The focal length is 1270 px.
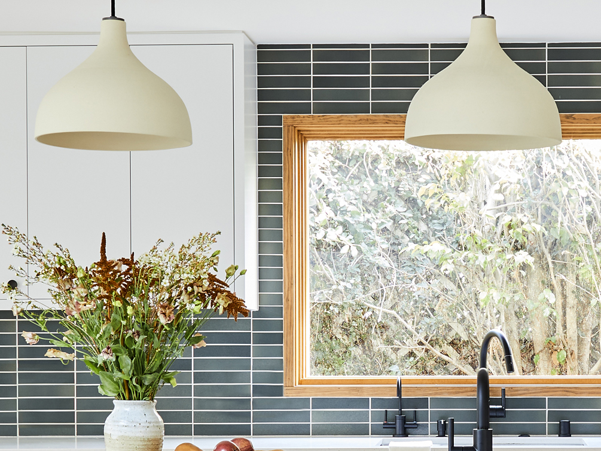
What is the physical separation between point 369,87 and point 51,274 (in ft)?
6.83

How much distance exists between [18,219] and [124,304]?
1796 mm

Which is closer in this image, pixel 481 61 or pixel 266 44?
pixel 481 61

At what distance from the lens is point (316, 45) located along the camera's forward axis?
189 inches

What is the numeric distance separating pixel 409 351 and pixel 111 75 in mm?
2180

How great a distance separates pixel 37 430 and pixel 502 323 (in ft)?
5.91

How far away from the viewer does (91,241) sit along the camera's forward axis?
459 cm

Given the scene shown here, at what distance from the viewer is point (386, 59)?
4.76 meters

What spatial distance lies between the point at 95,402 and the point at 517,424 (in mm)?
1590

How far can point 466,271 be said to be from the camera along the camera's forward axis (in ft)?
15.6

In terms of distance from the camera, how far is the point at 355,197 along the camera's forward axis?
484cm

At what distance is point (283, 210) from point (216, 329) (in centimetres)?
52

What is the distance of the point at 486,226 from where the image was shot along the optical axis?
4.76 meters

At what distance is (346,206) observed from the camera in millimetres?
4846

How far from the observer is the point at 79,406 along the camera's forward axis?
4928mm

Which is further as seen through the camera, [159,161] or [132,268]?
[159,161]

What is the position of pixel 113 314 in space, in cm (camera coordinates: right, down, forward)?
(-42, 20, 297)

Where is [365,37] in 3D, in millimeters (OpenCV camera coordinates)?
(243, -681, 4702)

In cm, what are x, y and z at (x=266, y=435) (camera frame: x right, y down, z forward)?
(-12, 79, 478)

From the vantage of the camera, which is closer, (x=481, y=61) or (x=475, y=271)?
(x=481, y=61)

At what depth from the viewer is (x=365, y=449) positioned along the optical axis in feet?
13.4
